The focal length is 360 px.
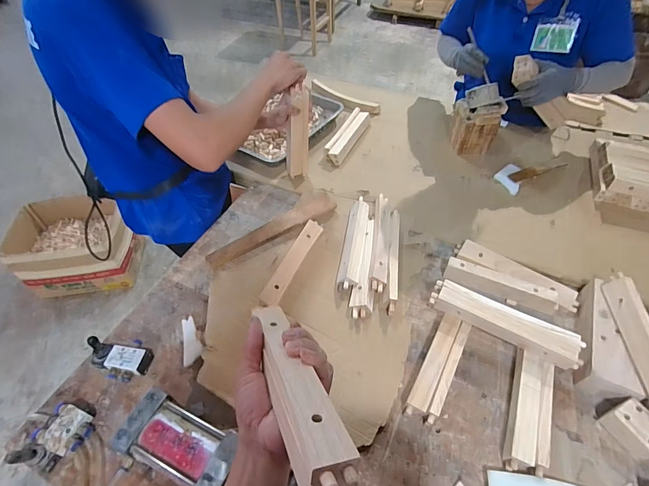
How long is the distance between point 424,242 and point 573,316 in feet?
1.126

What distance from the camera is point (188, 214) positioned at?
35.40 inches

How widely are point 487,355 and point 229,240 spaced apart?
2.065ft

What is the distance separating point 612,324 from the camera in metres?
0.691

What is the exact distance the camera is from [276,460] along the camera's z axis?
14.19 inches

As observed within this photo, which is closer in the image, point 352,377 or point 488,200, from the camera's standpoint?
point 352,377

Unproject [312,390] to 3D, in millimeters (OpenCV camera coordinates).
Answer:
(-11, 138, 339)

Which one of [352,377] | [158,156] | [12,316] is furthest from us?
[12,316]

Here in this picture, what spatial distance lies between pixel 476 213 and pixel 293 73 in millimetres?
586

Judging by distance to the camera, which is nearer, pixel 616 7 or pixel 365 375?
pixel 365 375

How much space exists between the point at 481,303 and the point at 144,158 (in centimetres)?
74.2

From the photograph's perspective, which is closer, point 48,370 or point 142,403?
point 142,403

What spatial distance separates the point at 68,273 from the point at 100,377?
121.6cm

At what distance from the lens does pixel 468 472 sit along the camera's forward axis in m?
0.581

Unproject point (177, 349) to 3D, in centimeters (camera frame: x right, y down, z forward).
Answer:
(-29.1, 21.1, 71.8)

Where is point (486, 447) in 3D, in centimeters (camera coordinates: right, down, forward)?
(27.2, 34.3, 60.6)

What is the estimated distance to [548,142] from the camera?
1.192 metres

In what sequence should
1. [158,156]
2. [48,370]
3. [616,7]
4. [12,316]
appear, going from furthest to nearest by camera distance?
1. [12,316]
2. [48,370]
3. [616,7]
4. [158,156]

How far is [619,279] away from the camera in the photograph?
28.48 inches

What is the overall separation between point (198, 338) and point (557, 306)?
0.746 meters

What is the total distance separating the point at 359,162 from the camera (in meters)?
1.118

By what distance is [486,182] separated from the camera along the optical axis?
105.9cm

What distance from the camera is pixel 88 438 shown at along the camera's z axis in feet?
2.006
